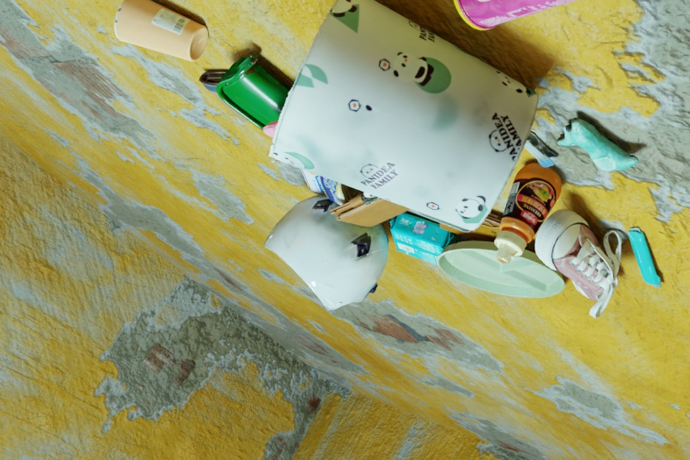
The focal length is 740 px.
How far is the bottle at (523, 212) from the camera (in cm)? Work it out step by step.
Edge pixels: (540, 165), (504, 263)
True size across the view ≈ 14.3 cm
Size in pixels = √((540 - 504)² + (263 - 165)²) = 104 px
Distance = focal length · true size / size in pixels = 740 · 14.3 / 104 = 101.8 cm
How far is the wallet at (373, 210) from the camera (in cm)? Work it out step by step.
Edge pixels: (331, 211), (407, 209)
True size across the view ≈ 13.2 cm
Size in pixels = √((407 - 331)² + (211 - 209)²) = 76 px
Distance = focal length · true size / size in pixels = 740 · 13.2 / 76 = 128.5 cm
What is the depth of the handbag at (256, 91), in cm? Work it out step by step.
Edge pixels: (228, 68), (278, 118)
True size across the view ≈ 11.2 cm
Size in pixels = √((278 - 228)² + (118 - 68)²) = 71 px
Distance = focal length · true size / size in pixels = 740 · 11.2 / 71 = 116.7 cm
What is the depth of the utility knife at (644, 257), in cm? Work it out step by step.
Edge pixels: (633, 227), (654, 286)
True size across the view ≈ 9.3 cm
Size in pixels = √((654 - 633)² + (286 - 227)²) = 63 px
Distance = focal length · true size / size in pixels = 740 · 9.3 / 63 = 109.2 cm
